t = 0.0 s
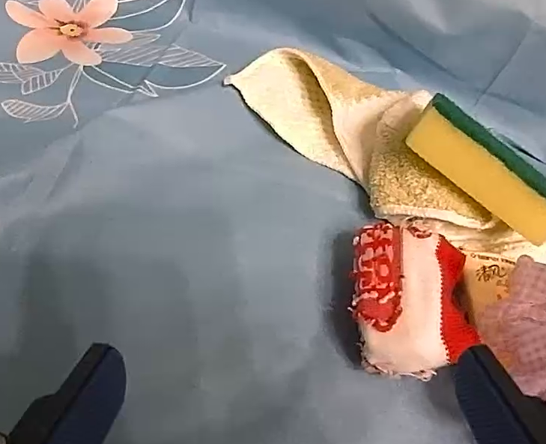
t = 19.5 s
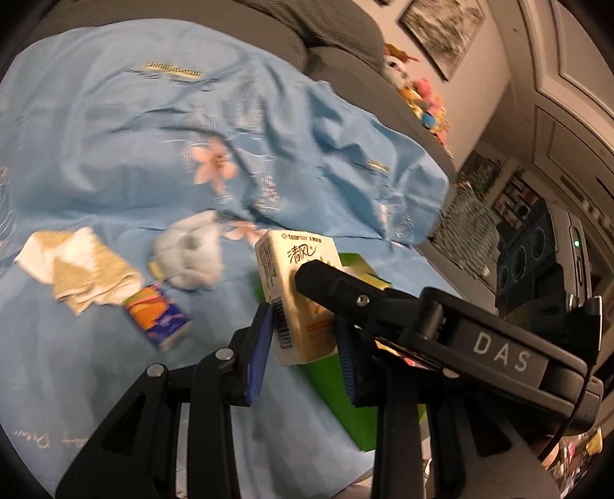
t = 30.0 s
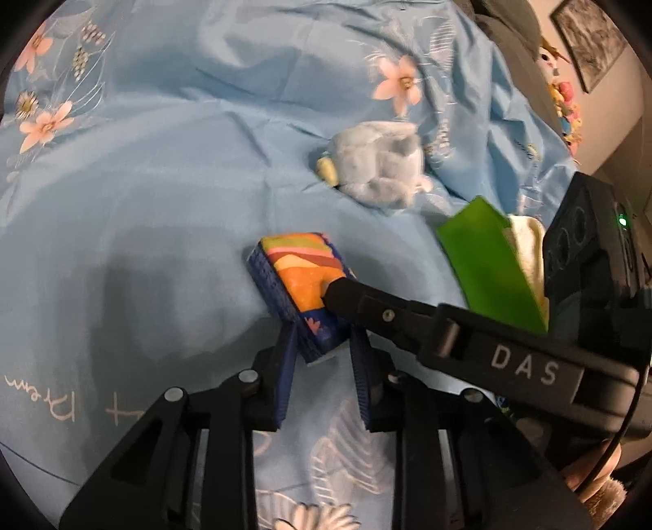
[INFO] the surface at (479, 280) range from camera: 229 millimeters
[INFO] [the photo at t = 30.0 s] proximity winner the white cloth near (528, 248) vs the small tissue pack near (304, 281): The small tissue pack
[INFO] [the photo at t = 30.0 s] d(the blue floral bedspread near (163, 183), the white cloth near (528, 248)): 381 millimeters
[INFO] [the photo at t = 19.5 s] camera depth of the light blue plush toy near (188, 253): 258 millimeters
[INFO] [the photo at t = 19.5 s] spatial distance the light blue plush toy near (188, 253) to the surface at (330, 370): 215 millimeters
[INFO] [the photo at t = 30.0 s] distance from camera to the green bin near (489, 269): 219 millimeters
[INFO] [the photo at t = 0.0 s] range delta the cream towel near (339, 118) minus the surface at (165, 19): -74 millimeters
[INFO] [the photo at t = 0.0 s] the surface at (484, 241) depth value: 249 millimeters
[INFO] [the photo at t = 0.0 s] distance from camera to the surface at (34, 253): 186 millimeters
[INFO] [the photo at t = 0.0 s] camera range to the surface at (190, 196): 232 millimeters
